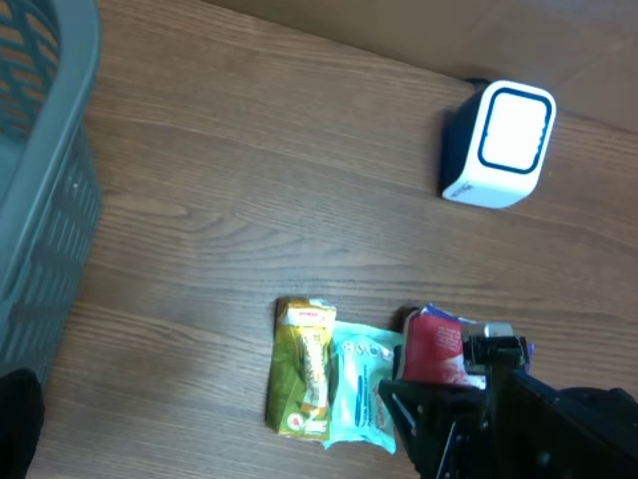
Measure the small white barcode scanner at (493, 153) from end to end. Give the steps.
True size ≈ 13.6 cm
Edges: (481, 204), (511, 82)
Size in the image = √((511 − 481)² + (204 − 82)²) = 126 px
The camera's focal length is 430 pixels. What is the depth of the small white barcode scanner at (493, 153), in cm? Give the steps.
Depth = focal length × true size / size in the image = 430 × 13.6 / 126 = 46.4 cm
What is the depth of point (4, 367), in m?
0.265
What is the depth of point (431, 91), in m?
0.543
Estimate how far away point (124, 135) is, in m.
0.476
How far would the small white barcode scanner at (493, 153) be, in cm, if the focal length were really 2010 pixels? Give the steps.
Depth = focal length × true size / size in the image = 2010 × 13.6 / 126 = 217.0 cm
